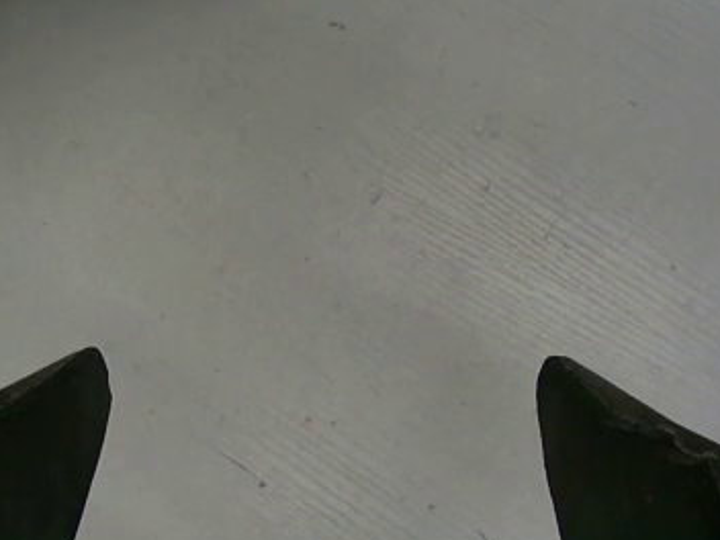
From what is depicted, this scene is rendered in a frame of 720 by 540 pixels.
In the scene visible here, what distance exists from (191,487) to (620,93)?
24.8 centimetres

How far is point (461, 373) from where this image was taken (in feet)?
1.098

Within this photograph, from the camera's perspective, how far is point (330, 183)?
34.7 centimetres

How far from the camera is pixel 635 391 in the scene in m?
0.325

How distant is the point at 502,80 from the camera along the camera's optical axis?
33.9 centimetres

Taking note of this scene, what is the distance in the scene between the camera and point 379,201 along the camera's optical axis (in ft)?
1.127

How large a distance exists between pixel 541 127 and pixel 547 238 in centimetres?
4.6

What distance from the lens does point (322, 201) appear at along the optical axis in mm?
347

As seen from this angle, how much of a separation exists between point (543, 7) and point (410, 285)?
0.130 m

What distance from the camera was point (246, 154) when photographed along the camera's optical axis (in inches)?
13.88

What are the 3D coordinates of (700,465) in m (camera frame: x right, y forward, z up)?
(0.039, 0.091, -0.022)

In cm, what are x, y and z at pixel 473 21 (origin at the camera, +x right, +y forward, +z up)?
(4.8, 34.2, 10.5)

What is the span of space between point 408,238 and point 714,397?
140 millimetres

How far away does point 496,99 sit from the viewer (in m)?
0.339

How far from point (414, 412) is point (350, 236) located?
0.260ft

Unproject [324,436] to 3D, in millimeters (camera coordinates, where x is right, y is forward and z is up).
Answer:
(-15, 341, -71)

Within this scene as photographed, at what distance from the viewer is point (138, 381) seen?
0.353m

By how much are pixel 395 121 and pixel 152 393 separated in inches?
6.28
